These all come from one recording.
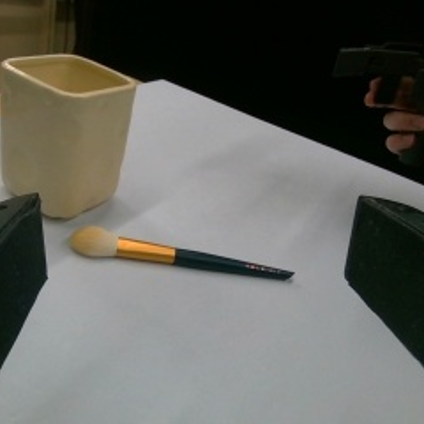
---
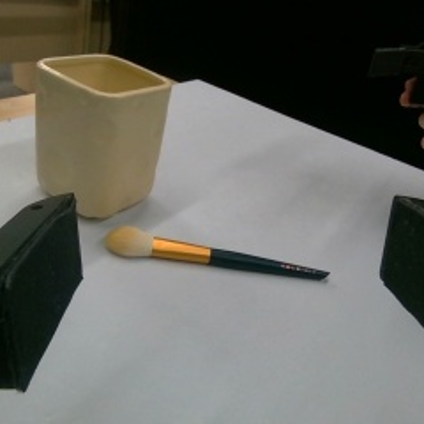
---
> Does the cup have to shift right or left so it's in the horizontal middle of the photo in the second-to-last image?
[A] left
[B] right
[B]
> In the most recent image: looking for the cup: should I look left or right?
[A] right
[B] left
[B]
